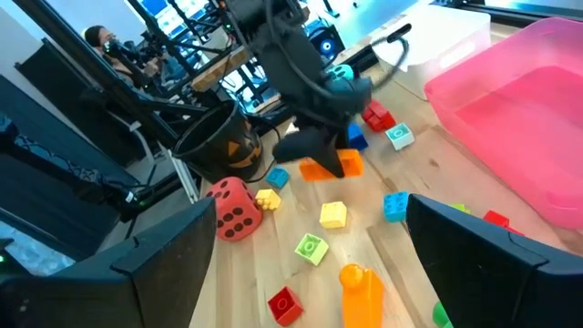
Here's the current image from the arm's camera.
1. The orange block at <363, 290> closer than 0.35 metres to the fingertips?
yes
2. The red block at <284, 304>: how far above or below the gripper axis, as the wrist camera sees it? [m] A rough figure will do.
down 0.24 metres
3. fingertips to the yellow block at <332, 214>, forward component along the gripper's axis only? [m] A rough figure will do.
0.27 metres
